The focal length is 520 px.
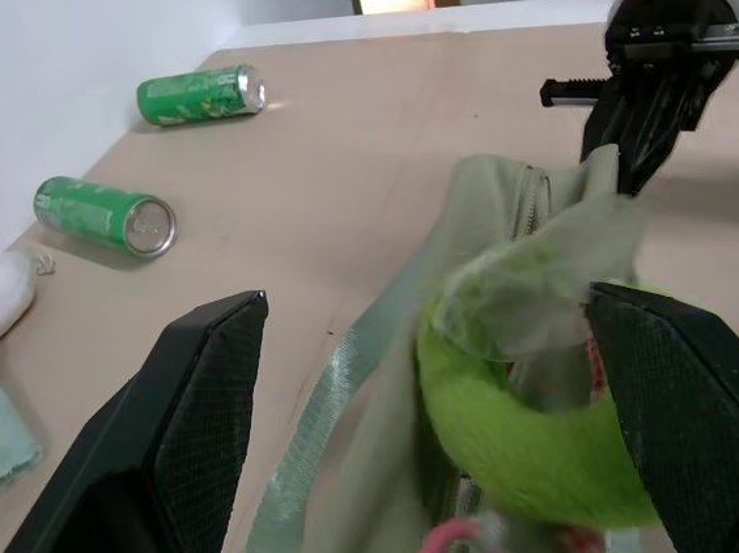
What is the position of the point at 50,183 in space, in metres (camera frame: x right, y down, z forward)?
(-0.289, -0.084, 0.466)

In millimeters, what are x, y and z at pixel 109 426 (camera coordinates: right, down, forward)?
(-31, 18, 61)

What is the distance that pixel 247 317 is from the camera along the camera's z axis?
0.09 metres

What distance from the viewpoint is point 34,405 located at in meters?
0.36

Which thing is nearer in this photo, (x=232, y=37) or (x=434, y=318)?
(x=434, y=318)

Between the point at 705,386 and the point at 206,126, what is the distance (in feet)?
1.95

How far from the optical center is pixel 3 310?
1.316 feet

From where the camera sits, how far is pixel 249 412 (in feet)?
0.30

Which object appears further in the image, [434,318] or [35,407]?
[35,407]

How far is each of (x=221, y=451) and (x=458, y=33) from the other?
0.63 meters

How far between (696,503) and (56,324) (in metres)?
0.45

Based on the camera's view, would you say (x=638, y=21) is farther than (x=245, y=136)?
No

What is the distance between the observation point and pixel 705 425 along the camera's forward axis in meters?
0.07

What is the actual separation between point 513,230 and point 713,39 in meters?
0.12

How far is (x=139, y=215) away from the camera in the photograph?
1.387 feet

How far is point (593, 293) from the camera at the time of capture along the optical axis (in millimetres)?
100

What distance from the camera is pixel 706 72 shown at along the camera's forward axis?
21.5 centimetres
